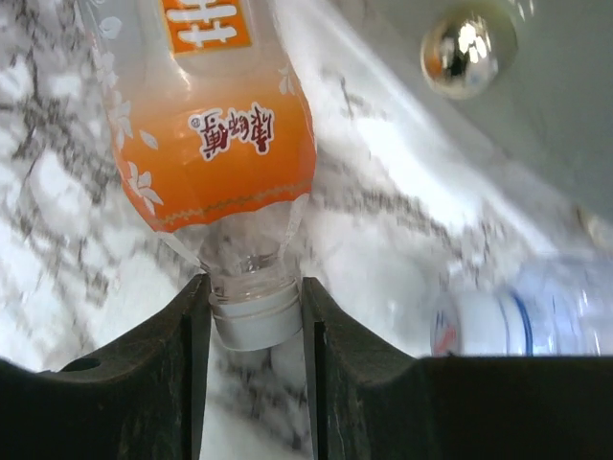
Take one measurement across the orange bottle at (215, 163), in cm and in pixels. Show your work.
True size ≈ 5.8 cm
Edges: (123, 186), (313, 140)
Apparent size = √((313 - 123)² + (186 - 140)²) = 195 px
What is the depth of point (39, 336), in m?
0.173
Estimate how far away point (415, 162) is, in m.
0.166
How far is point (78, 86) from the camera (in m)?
0.178
